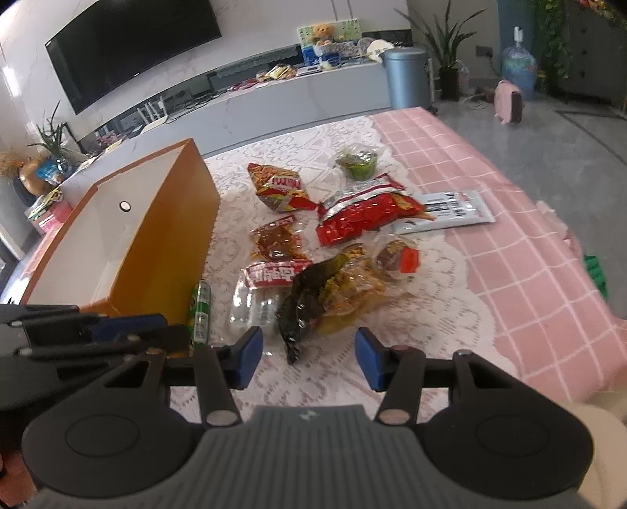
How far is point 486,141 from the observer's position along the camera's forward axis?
115.1cm

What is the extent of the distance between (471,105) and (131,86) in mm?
2228

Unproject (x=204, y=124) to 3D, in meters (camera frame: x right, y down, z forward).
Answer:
(-0.623, -0.831, 1.531)

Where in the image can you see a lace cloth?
(431,313)

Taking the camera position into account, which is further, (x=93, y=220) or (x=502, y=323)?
(x=93, y=220)

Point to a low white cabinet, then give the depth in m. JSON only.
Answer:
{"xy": [294, 98], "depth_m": 1.488}

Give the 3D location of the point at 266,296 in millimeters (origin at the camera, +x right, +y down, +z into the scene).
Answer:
(-41, 30, 275)

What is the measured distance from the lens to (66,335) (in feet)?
0.430

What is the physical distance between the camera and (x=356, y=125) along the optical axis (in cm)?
53.2

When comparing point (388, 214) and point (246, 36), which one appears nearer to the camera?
point (388, 214)

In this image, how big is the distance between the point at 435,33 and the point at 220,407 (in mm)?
2208

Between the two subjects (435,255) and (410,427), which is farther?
(435,255)

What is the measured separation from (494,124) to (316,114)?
103.9cm

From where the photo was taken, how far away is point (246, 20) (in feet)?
4.186

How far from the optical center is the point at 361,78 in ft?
4.645

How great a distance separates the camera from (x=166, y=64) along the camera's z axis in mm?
1380

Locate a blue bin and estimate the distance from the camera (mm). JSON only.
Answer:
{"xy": [406, 78], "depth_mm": 1265}

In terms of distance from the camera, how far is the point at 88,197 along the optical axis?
1.221 feet

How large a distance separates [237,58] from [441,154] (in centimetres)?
167.2

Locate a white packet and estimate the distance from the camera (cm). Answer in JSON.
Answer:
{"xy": [451, 212], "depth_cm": 30.3}

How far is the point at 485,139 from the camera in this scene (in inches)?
45.75

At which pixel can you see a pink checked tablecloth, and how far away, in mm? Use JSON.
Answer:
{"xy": [529, 274], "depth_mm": 235}

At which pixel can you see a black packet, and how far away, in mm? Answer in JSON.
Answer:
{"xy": [306, 309], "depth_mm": 227}
